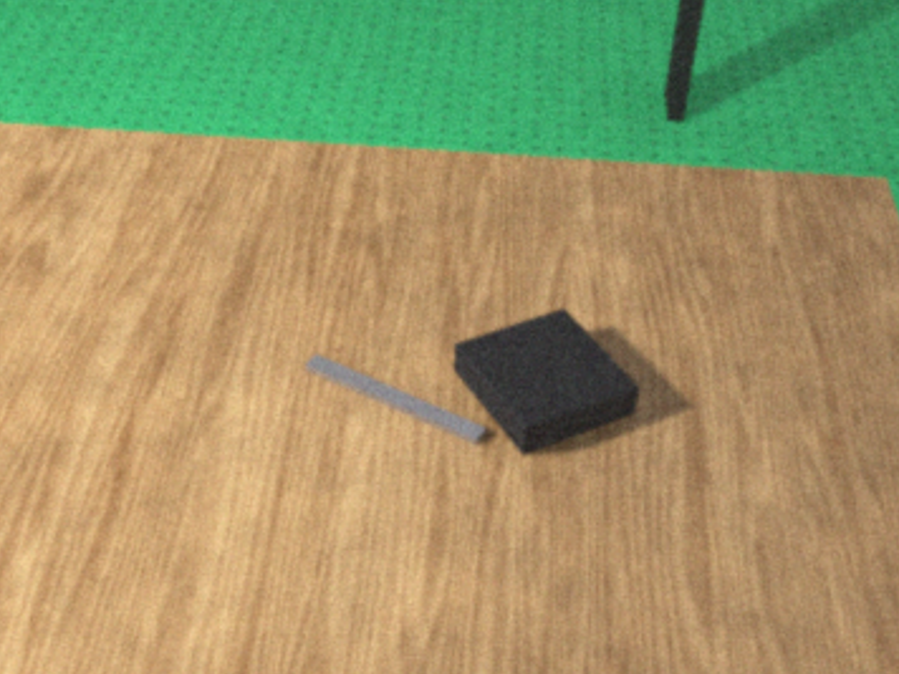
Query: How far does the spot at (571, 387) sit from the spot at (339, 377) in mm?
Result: 214
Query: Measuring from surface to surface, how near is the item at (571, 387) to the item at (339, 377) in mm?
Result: 15
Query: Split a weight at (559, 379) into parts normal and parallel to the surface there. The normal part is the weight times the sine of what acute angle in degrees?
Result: 90
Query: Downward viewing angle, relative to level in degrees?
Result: 40
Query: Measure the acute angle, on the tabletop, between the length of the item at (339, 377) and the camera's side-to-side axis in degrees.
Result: 31
